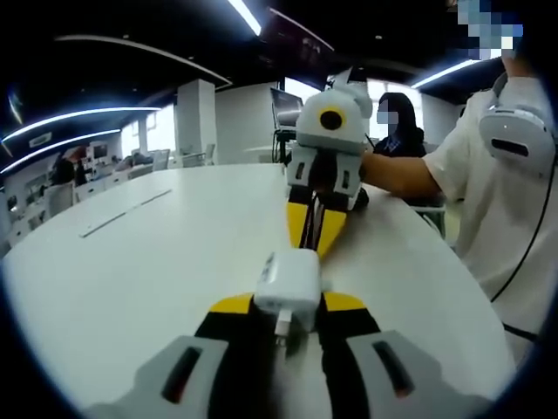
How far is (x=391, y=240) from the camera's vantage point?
191 mm

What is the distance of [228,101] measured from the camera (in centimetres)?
438.8

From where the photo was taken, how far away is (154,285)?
130 mm

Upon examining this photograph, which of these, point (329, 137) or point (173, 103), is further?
point (173, 103)

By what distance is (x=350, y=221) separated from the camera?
24.6 centimetres

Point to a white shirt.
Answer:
[506, 192]

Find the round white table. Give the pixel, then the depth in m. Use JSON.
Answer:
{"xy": [156, 253], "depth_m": 0.177}

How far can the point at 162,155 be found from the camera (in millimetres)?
2181

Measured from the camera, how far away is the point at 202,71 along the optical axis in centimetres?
309.2

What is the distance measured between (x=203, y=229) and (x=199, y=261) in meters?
0.077

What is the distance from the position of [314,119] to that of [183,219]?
24.3 cm

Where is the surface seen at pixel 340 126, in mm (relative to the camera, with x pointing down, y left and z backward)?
(-95, -65, -190)

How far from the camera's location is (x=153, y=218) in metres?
0.273

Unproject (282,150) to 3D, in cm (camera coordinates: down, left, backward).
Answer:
(-33.7, 0.9, -103.0)

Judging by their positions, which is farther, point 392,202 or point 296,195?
point 392,202

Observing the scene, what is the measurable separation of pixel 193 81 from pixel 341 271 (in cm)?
505.7

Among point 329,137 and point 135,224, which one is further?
point 135,224

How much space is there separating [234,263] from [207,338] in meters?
0.111

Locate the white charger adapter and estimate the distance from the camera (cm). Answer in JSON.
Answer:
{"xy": [289, 285], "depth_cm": 9.4}

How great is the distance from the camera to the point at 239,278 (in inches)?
5.85
